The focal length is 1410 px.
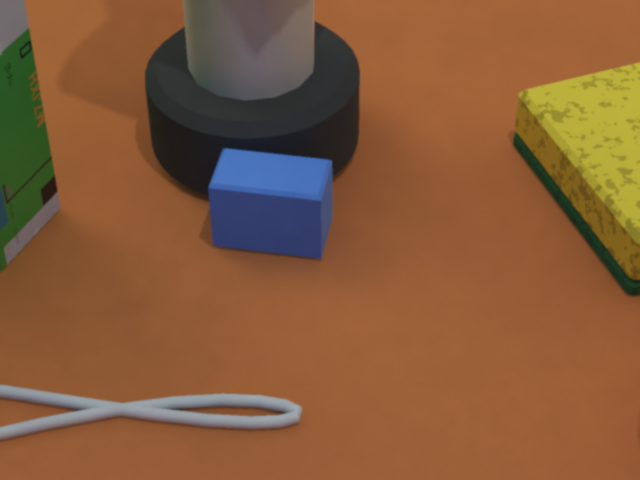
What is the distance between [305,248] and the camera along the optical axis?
0.46 metres

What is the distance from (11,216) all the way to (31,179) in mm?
14

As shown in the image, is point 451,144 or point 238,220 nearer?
point 238,220

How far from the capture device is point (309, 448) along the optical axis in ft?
1.34

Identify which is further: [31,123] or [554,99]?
[554,99]

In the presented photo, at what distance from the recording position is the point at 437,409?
41.8 centimetres

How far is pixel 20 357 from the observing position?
0.43 metres

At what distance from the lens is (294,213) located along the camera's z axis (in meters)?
0.45

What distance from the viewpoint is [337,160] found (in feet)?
1.60

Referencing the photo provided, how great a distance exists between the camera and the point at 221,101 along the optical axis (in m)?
0.47

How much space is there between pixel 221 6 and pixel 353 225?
8.7 centimetres

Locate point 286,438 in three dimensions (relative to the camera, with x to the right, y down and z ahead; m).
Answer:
(-0.010, 0.058, 0.410)

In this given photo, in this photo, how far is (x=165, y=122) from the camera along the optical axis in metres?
0.48

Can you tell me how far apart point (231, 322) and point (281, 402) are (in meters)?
0.04

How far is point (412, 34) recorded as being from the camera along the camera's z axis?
56.3cm

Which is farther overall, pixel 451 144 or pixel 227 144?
pixel 451 144

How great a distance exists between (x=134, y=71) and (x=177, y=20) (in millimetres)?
38

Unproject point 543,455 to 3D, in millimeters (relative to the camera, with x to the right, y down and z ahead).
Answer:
(64, 62, 405)

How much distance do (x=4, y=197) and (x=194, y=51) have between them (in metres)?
0.08

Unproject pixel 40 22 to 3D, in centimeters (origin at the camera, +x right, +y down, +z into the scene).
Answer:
(-11.3, -8.8, 57.1)

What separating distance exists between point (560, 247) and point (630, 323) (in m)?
0.04
